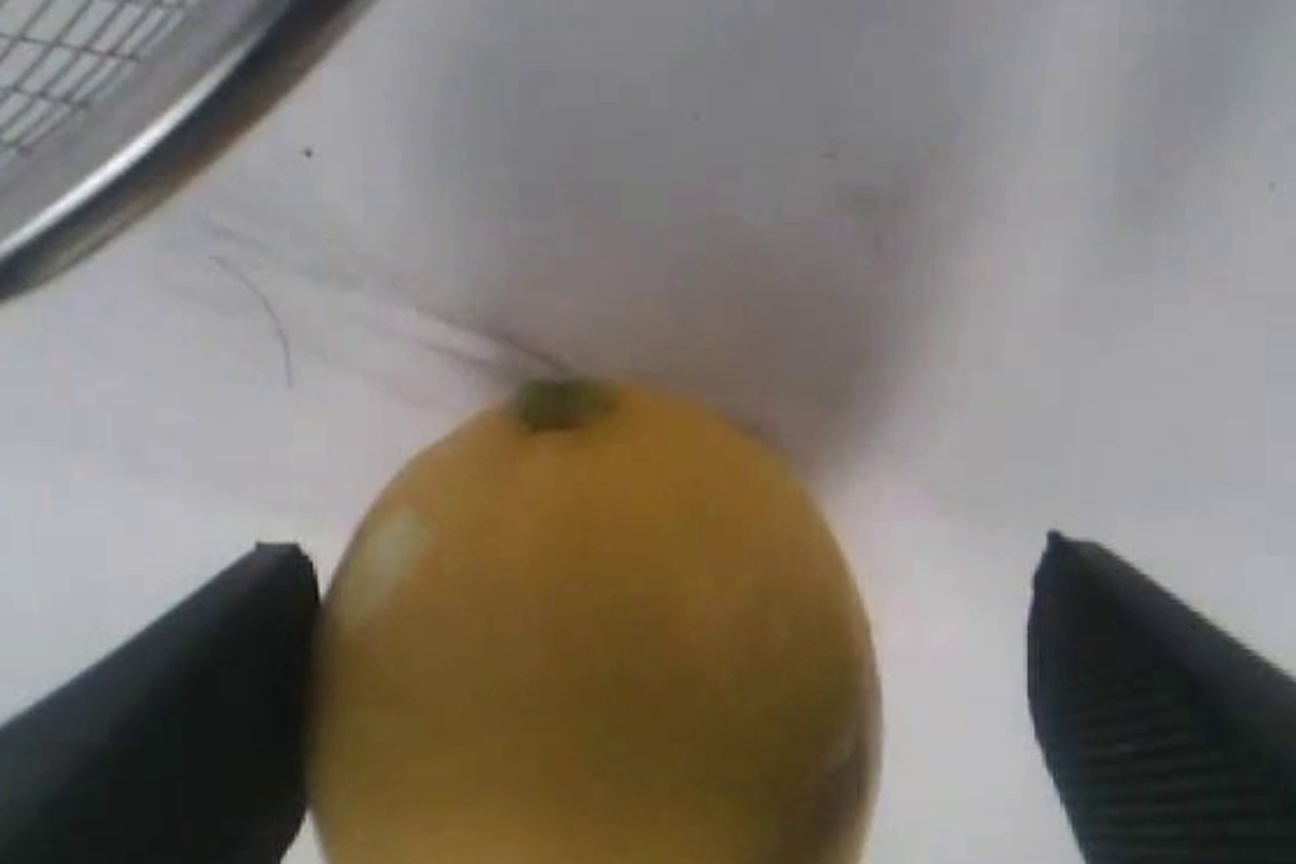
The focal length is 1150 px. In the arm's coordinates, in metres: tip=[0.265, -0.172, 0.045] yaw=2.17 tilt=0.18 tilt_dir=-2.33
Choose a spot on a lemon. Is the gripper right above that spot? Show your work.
Lemon: at (601, 676)
Where the gripper would land: (680, 624)
Error right in the image ≈ -0.006 m
Error up in the image ≈ 0.007 m, ignoring height (the point only appears below the landing spot because of the viewpoint)
Image right, in the arm's axes = (cos(yaw), sin(yaw)) = (cos(2.17), sin(2.17)) = (-0.564, 0.826)
Image up, in the arm's axes = (-sin(yaw), cos(yaw)) = (-0.826, -0.564)
Move = error right × image right + error up × image up = -0.006 × (-0.564, 0.826) + 0.007 × (-0.826, -0.564) = (-0.002, -0.009) m
Target = tip + move = (0.265, -0.172) + (-0.002, -0.009) = (0.263, -0.181) m
Distance to move = √((-0.002)² + (-0.009)²) = 0.009 m
Lined up (within 0.02 m)? 0.009 < 0.02, so yes
